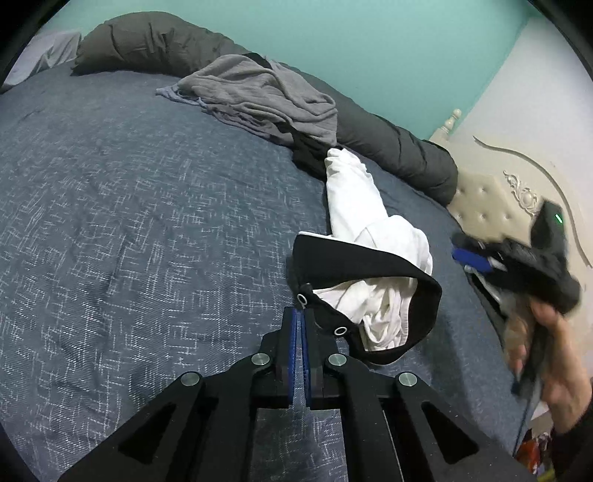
Operator: From the camera, how far is the crumpled grey garment @ (259,93)? (Unit: mm)
Robot: Around 407 millimetres.
Operator: Tell me the distance from the camera to the black garment @ (308,154). (Unit: mm)
Robot: About 418 millimetres from the camera.
Operator: Between point (282,431) and point (427,225), which is further from where the shot was taken?
Robot: Point (427,225) sits farther back.
Operator: which is nearer, point (322,243) or point (252,385)
Robot: Looks like point (252,385).
Operator: I want to know how far the black-lined hood @ (365,267) is from the camera. (Unit: mm)
Robot: I'd say 184 millimetres.
Operator: how far away is point (313,109) from the camera in this shot
(Unit: mm)
Robot: The depth is 517 millimetres.
Operator: Give me the range from the camera to point (229,81). (Unit: mm)
Robot: Roughly 391 millimetres.
Operator: what is distance of point (481,192) to the camera
(Unit: mm)
Robot: Roughly 747 millimetres.
